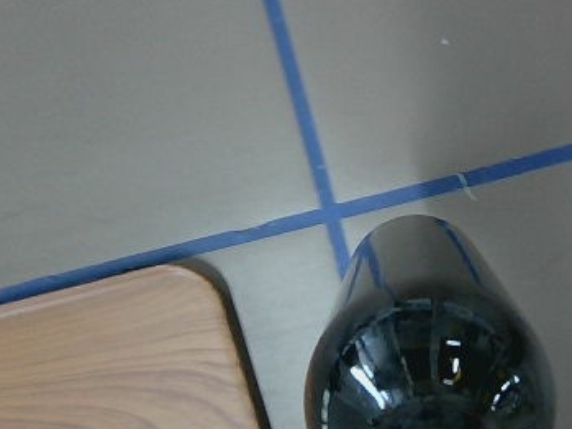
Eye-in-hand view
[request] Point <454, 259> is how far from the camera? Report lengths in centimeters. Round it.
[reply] 26 cm
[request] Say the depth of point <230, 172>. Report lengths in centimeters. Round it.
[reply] 49 cm
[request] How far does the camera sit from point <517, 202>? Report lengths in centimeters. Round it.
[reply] 46 cm
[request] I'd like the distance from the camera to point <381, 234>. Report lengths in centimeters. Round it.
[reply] 34 cm
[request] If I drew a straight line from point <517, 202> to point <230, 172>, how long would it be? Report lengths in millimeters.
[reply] 183 mm
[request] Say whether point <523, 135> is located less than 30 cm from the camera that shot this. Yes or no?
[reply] no
